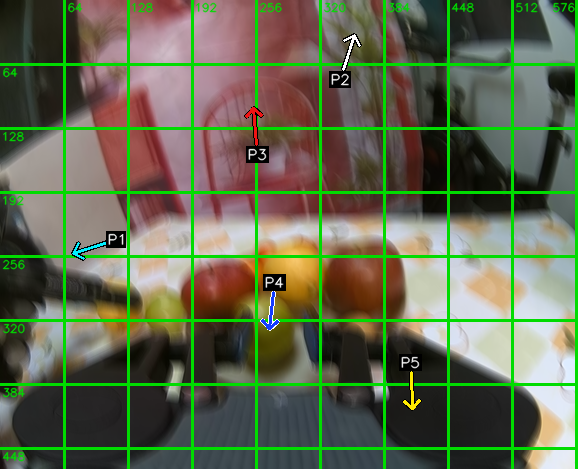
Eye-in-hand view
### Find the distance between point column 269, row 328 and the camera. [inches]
6.0 inches

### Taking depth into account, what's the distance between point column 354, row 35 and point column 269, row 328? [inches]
44.1 inches

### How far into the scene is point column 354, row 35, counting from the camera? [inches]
30.0 inches

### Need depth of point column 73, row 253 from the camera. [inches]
41.4 inches

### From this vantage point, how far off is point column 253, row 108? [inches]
31.6 inches

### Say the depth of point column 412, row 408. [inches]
1.9 inches

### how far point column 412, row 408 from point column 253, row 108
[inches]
36.1 inches

